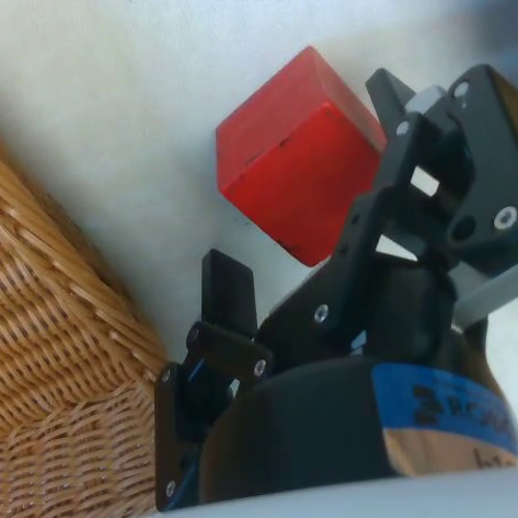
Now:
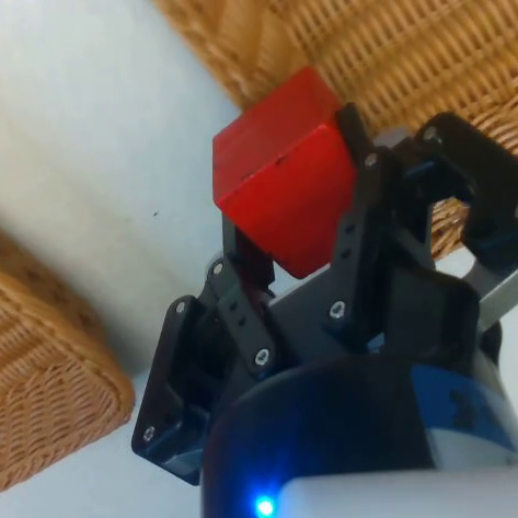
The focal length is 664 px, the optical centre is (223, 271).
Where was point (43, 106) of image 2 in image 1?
[190, 44]
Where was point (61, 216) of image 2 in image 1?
[161, 205]
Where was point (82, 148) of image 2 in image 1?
[225, 114]
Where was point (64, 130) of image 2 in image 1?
[207, 85]
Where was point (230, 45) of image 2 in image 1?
out of view
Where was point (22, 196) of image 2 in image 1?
[114, 170]
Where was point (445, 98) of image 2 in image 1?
out of view
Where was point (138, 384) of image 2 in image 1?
hidden
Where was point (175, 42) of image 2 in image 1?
out of view
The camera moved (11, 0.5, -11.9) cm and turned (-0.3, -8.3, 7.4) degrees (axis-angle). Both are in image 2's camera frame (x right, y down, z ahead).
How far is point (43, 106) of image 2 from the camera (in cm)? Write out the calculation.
Same point in image 1: (190, 44)
Lens distortion: small
With the camera's turn undone = (190, 44) rotated by (0.3, 8.3, -7.4) degrees = (257, 40)
Parallax in x = 257 - 43 = 214 px
Pixels from centre = 257 - 223 = 34 px
Depth = (focal length * move right - pixels from centre * move ahead) / parallax = (664 * 11 - 34 * (-11.9)) / 214 = (7304 - (-404.6)) / 214 = 7708.6 / 214 = 36.0 cm
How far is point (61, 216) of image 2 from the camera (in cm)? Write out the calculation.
Same point in image 1: (161, 205)
Lens distortion: small
With the camera's turn undone = (161, 205) rotated by (0.3, 8.3, -7.4) degrees = (249, 204)
Parallax in x = 249 - 61 = 188 px
Pixels from centre = 249 - 223 = 26 px
Depth = (focal length * move right - pixels from centre * move ahead) / parallax = (664 * 11 - 26 * (-11.9)) / 188 = (7304 - (-309.4)) / 188 = 7613.4 / 188 = 40.5 cm
